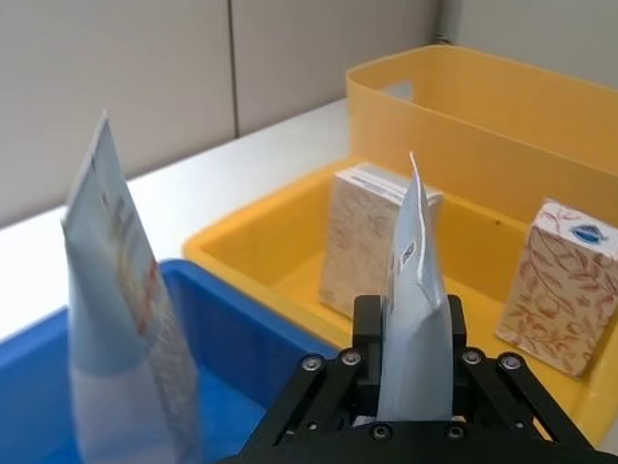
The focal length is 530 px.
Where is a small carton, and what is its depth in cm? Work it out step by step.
Position in the image: (581, 263)
Opposite edges: (518, 263), (614, 311)
Apparent size = √((614 - 518)² + (311 - 263)²) = 107 px
Real size ≈ 6.2 cm
Depth = focal length × real size / apparent size = 530 × 6.2 / 107 = 30.7 cm
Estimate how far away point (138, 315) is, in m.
0.191
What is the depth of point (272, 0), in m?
0.577
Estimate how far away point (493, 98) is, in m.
0.569
